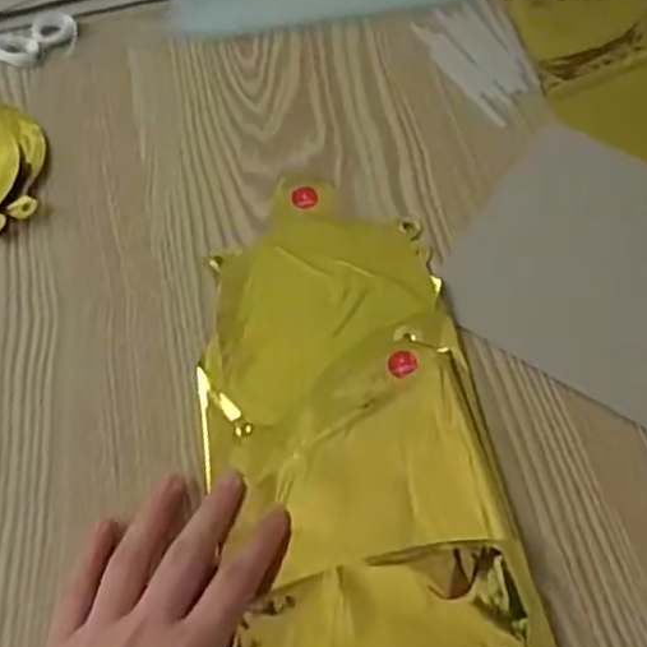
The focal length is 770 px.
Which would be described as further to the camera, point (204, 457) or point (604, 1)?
point (604, 1)

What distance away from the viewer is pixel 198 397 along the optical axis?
1.330 ft

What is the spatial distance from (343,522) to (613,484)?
5.24 inches

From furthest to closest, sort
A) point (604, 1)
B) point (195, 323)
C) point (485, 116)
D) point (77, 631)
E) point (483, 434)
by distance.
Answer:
point (604, 1), point (485, 116), point (195, 323), point (483, 434), point (77, 631)

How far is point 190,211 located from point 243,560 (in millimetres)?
211

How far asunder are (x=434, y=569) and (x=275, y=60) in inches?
13.54

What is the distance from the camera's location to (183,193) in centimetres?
47.1

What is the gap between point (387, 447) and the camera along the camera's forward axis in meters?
0.386

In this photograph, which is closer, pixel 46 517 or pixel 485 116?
pixel 46 517

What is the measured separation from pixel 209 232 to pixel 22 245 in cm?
10.3

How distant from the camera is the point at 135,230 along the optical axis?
0.460 meters

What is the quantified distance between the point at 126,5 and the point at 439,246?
0.294 m

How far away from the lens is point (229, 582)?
0.342 meters

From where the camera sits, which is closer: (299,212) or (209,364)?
(209,364)

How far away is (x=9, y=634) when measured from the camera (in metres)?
0.363

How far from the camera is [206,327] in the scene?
1.396ft

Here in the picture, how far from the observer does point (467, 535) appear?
35.9cm

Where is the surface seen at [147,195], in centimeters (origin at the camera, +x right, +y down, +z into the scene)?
(-10.4, -7.7, 47.1)

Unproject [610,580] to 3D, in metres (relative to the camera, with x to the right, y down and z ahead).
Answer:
(0.134, 0.119, 0.354)

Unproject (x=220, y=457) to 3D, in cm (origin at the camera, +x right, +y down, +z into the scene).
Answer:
(-4.9, 6.4, 39.0)

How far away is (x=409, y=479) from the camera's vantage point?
377 mm

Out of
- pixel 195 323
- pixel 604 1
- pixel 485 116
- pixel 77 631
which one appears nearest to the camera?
pixel 77 631

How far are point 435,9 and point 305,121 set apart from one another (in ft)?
0.462
